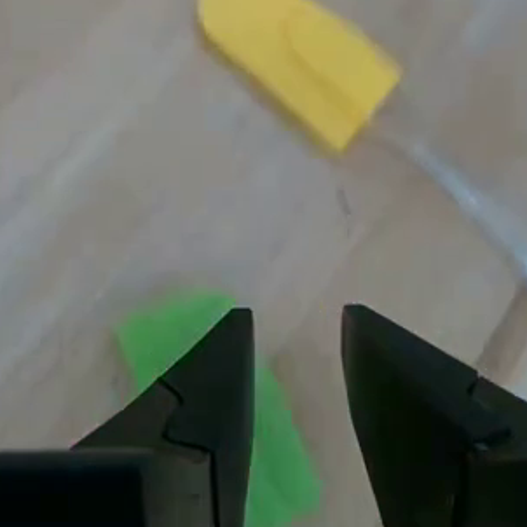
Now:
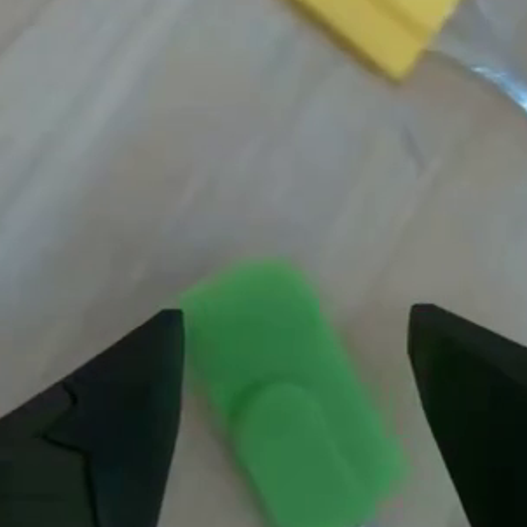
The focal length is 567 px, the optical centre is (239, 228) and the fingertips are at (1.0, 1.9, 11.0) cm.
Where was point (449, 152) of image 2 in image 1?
[377, 217]
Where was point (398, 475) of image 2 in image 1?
[313, 488]
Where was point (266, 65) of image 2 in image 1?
[225, 132]
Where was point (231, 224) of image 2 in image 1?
[182, 260]
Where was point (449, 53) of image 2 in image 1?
[381, 134]
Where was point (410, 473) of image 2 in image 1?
[323, 489]
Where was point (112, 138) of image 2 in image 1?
[88, 182]
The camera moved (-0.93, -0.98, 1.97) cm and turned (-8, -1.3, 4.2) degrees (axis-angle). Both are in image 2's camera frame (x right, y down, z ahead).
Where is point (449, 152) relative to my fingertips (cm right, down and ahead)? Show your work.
Same point in image 1: (377, 217)
Lens distortion: small
Corrected for the turn = (377, 217) rotated by (8, 1.3, -4.2) degrees = (389, 126)
Shift in x = 389 − 449 = -60 px
Pixels from centre = 389 − 239 = 150 px
Depth = (focal length × move right − pixels from centre × move ahead) / shift = (567 × (-0.93) − 150 × 1.97) / (-60) = (-527.31 − 295.5) / (-60) = -822.81 / (-60) = 13.7 cm
Right of the camera = (x − centre x) × depth / focal length = (449 − 239) × 13.7 / 567 = 5.1 cm
Down from the camera = (y − centre y) × depth / focal length = (152 − 228) × 13.7 / 567 = -1.8 cm
Offset = (right, down, depth) − fingertips = (5.1, -1.8, 13.7) − (1.0, 1.9, 11.0) = (4.1, -3.7, 2.7) cm
Between the fingers? no
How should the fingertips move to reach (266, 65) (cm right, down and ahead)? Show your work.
Same point in image 1: (225, 132)
Lens distortion: small
Corrected for the turn = (225, 132) rotated by (8, 1.3, -4.2) degrees = (227, 49)
Shift in x = 227 − 266 = -39 px
Pixels from centre = 227 − 239 = -12 px
Depth = (focal length × move right − pixels from centre × move ahead) / shift = (567 × (-0.93) − (-12) × 1.97) / (-39) = (-527.31 − (-23.64)) / (-39) = -503.67 / (-39) = 12.9 cm
Right of the camera = (x − centre x) × depth / focal length = (266 − 239) × 12.9 / 567 = 0.6 cm
Down from the camera = (y − centre y) × depth / focal length = (65 − 228) × 12.9 / 567 = -3.7 cm
Offset = (right, down, depth) − fingertips = (0.6, -3.7, 12.9) − (1.0, 1.9, 11.0) = (-0.4, -5.6, 1.9) cm
Between the fingers? no
